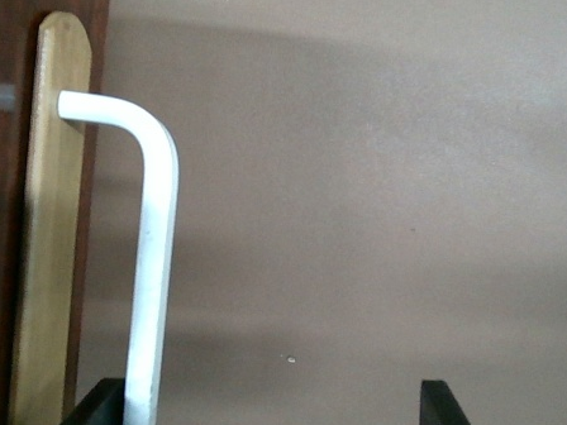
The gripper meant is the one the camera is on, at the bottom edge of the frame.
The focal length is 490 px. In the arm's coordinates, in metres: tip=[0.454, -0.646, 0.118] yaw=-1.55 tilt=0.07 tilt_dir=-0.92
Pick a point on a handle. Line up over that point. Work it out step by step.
Handle: at (157, 278)
Where the gripper would land: (277, 315)
Gap right in the picture ~ -0.030 m
Gap up in the picture ~ 0.049 m
Picture right, in the arm's axes = (cos(yaw), sin(yaw)) = (cos(-1.55), sin(-1.55)) = (0.021, -1.000)
Picture up, in the arm's axes = (-sin(yaw), cos(yaw)) = (1.000, 0.021)
Move = gap right * picture right + gap up * picture up = -0.030 * (0.021, -1.000) + 0.049 * (1.000, 0.021) = (0.048, 0.031) m
New position = tip + move = (0.454, -0.646) + (0.048, 0.031) = (0.502, -0.615) m
Distance to move = sqrt(0.048**2 + 0.031**2) = 0.057 m
Lined up already (within 0.02 m)? 0.057 >= 0.02, so no
